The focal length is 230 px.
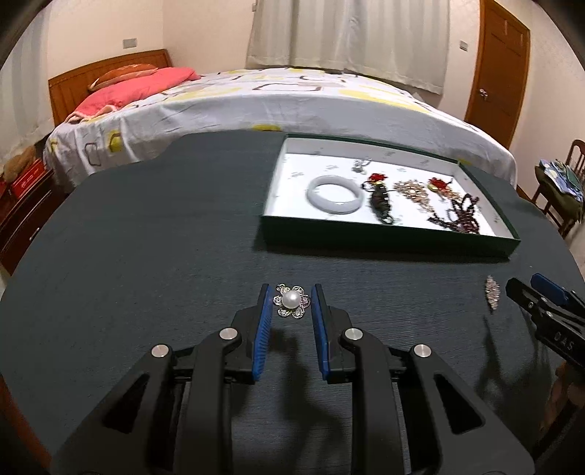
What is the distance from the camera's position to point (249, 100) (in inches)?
19.56

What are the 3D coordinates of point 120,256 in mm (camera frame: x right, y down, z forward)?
(-187, 22, 193)

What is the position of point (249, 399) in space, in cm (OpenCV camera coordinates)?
(-2.7, 10.5, 11.5)

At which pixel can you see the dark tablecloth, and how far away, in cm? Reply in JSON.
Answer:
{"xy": [146, 256], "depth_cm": 19.5}

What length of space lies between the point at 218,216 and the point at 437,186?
316 millimetres

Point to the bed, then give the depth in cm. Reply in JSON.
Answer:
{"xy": [293, 99], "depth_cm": 48.6}

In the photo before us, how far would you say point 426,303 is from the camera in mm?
167

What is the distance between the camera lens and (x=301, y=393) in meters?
0.120

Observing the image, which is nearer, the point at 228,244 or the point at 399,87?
the point at 228,244

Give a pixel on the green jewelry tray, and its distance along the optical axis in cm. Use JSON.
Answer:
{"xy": [384, 243], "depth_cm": 19.7}

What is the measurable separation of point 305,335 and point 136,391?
0.404 feet

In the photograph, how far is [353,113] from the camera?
1.579 feet

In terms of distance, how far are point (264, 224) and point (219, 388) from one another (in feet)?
0.496

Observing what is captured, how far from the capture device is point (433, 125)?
17.94 inches

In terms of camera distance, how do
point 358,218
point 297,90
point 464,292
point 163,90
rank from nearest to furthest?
point 464,292 → point 358,218 → point 297,90 → point 163,90

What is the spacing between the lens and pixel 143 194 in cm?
27.2

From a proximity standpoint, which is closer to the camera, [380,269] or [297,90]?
[380,269]

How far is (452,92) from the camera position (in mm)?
1347

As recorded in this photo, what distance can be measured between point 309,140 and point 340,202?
0.498ft

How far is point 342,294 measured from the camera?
0.175m
